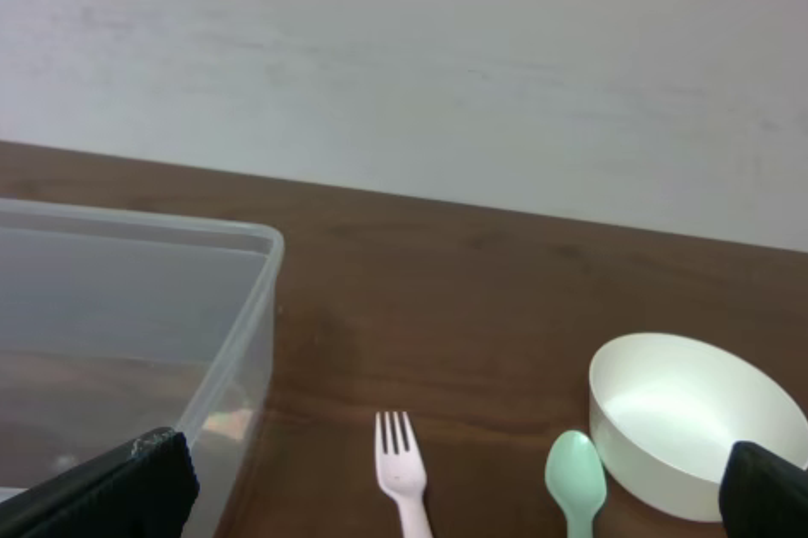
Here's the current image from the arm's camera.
The along-axis distance from the fingertips to the flat fork at column 405, row 497 works out to 5.5 inches.
In the end effector frame, the vertical misalignment between the approach axis and the flat fork at column 405, row 497 is 5.8 inches down.
Centering the tool tip on the flat fork at column 405, row 497 calls for a sideways translation of 0.9 inches left.
